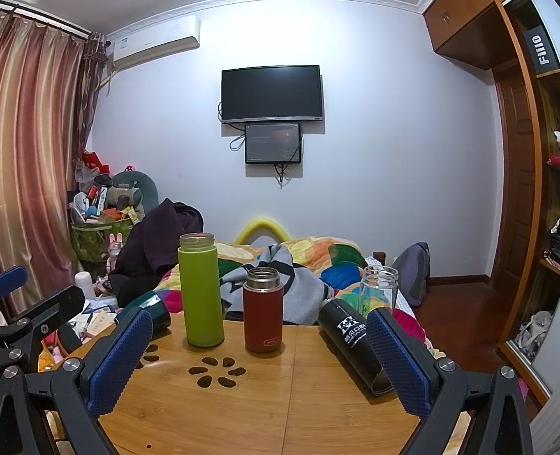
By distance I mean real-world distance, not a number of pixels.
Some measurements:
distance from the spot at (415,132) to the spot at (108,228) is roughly 2.43 m
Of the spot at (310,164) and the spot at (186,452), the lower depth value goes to the spot at (186,452).
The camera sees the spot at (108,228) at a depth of 1.53 m.
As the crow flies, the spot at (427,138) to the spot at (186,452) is 2.21 m.
